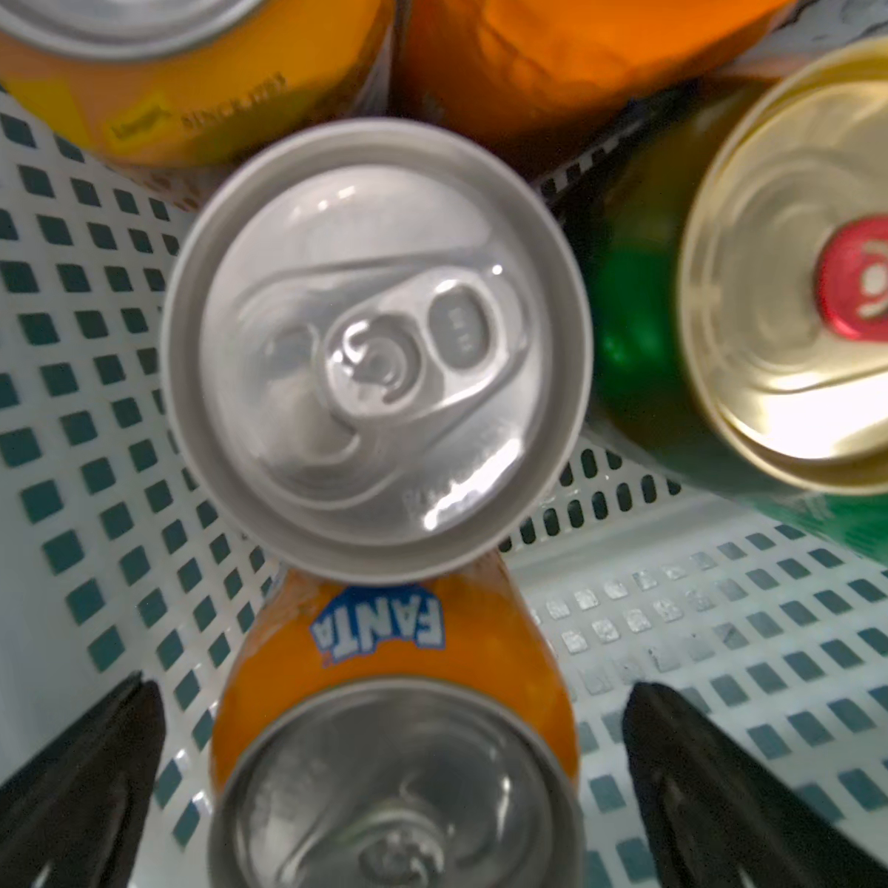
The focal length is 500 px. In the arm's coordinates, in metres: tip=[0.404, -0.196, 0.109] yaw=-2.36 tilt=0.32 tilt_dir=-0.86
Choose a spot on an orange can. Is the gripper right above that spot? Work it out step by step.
Orange can: pixel (394, 747)
Going straight down, the gripper lands at: (395, 711)
Gap right in the image ≈ -0.001 m
Gap up in the image ≈ 0.013 m (measured parallel to the ground, though from here the point appears below the landing spot)
Image right, in the arm's axes = (cos(yaw), sin(yaw)) = (cos(-2.36), sin(-2.36)) = (-0.710, -0.704)
Image up, in the arm's axes = (-sin(yaw), cos(yaw)) = (0.704, -0.710)
Move = gap right · image right + gap up · image up = -0.001 · (-0.710, -0.704) + 0.013 · (0.704, -0.710) = (0.010, -0.009) m
Target = tip + move = (0.404, -0.196) + (0.010, -0.009) = (0.414, -0.205) m
Distance to move = √(0.010² + (-0.009)²) = 0.013 m
Lined up (within 0.02 m)? 0.013 < 0.02, so yes
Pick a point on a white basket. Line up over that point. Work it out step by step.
White basket: pixel (661, 568)
Going straight down, the gripper lands at: (395, 711)
Gap right in the image ≈ 0.098 m
Gap up in the image ≈ -0.010 m (measured parallel to the ground, though from here the point appears above the landing spot)
Image right, in the arm's axes = (cos(yaw), sin(yaw)) = (cos(-2.36), sin(-2.36)) = (-0.710, -0.704)
Image up, in the arm's axes = (-sin(yaw), cos(yaw)) = (0.704, -0.710)
Move = gap right · image right + gap up · image up = 0.098 · (-0.710, -0.704) + (-0.010) · (0.704, -0.710) = (-0.077, -0.062) m
Target = tip + move = (0.404, -0.196) + (-0.077, -0.062) = (0.327, -0.258) m
Distance to move = √((-0.077)² + (-0.062)²) = 0.099 m
Lined up already (within 0.02 m)? 0.099 ≥ 0.02, so no
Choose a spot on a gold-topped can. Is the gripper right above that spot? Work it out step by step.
Gold-topped can: pixel (833, 245)
Going straight down, the gripper lands at: (395, 711)
Gap right in the image ≈ 0.056 m
Gap up in the image ≈ 0.076 m
Image right, in the arm's axes = (cos(yaw), sin(yaw)) = (cos(-2.36), sin(-2.36)) = (-0.710, -0.704)
Image up, in the arm's axes = (-sin(yaw), cos(yaw)) = (0.704, -0.710)
Move = gap right · image right + gap up · image up = 0.056 · (-0.710, -0.704) + 0.076 · (0.704, -0.710) = (0.014, -0.093) m
Target = tip + move = (0.404, -0.196) + (0.014, -0.093) = (0.418, -0.289) m
Distance to move = √(0.014² + (-0.093)²) = 0.094 m
Lined up (within 0.02 m)? 0.094 ≥ 0.02, so no
